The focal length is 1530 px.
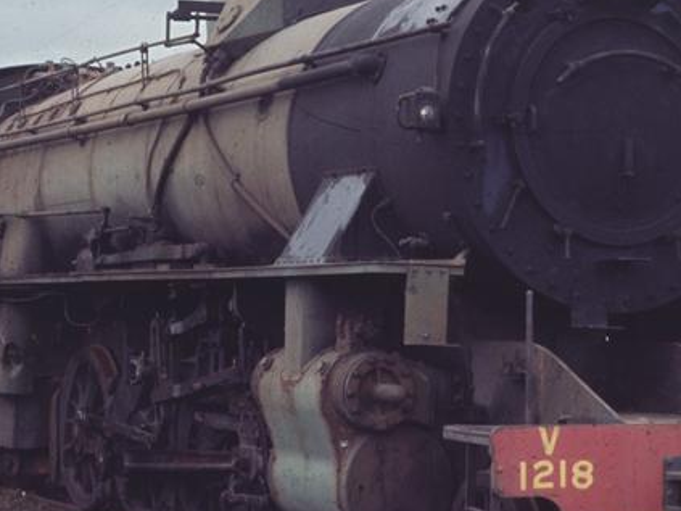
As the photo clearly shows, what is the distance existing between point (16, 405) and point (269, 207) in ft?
14.3

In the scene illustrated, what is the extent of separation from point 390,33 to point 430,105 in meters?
0.91

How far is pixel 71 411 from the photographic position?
41.2 feet

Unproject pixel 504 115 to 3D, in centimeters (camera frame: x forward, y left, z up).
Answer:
(796, -85, 73)

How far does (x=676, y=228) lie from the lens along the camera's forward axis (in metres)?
8.45

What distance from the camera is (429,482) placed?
325 inches

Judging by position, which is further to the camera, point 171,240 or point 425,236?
point 171,240

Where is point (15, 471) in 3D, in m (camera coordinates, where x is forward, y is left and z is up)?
(13.28, 2.83, -1.88)

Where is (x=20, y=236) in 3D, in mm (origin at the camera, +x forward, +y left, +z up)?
(13068, 2746, 166)

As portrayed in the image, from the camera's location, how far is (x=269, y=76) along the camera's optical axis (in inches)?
383

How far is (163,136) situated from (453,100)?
3.53 metres

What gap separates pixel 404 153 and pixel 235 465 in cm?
254

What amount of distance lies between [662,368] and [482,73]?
82.3 inches

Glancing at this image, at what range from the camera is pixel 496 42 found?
7935mm

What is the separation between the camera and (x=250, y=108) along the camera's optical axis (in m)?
9.84

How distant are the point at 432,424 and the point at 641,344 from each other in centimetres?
143

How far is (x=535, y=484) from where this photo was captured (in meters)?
7.20

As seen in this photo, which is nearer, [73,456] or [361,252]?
[361,252]

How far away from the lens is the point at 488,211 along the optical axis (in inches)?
312

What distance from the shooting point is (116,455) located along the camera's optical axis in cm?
1170

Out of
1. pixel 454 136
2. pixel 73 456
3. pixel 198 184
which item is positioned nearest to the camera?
pixel 454 136

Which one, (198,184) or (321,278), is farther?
(198,184)

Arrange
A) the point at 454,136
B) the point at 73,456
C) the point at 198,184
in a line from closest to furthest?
the point at 454,136 < the point at 198,184 < the point at 73,456
